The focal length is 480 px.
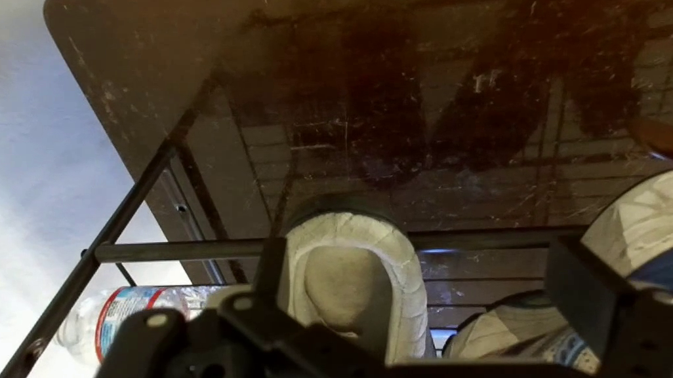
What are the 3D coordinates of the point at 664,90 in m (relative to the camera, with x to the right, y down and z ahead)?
(0.254, -0.077, 0.378)

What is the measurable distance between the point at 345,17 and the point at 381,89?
6.7cm

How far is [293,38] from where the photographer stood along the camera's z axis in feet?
1.266

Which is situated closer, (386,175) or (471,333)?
(471,333)

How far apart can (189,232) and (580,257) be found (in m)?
0.441

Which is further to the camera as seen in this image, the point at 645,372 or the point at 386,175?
the point at 386,175

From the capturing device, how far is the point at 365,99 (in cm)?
41.4

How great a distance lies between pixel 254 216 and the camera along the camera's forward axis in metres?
0.528

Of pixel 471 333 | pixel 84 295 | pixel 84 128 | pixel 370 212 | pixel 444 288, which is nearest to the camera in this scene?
pixel 370 212

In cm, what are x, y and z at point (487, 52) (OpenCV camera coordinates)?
(11.7, -10.6, 37.4)

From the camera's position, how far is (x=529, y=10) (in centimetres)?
35.1

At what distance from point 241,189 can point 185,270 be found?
0.564 ft

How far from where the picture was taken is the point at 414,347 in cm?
29.8

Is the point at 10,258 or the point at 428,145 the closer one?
the point at 428,145

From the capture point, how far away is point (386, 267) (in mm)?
271

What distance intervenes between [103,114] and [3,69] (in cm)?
30.0

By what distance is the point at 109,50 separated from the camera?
16.27 inches

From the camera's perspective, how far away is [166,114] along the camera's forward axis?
1.479 feet

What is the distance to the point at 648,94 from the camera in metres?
0.382

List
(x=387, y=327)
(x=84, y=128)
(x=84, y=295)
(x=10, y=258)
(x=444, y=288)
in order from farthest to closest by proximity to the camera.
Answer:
(x=84, y=128)
(x=10, y=258)
(x=444, y=288)
(x=84, y=295)
(x=387, y=327)

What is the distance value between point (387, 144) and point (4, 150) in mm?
532

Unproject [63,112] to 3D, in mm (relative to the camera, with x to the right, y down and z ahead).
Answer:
(-420, -118, 736)

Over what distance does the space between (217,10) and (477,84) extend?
0.708 ft
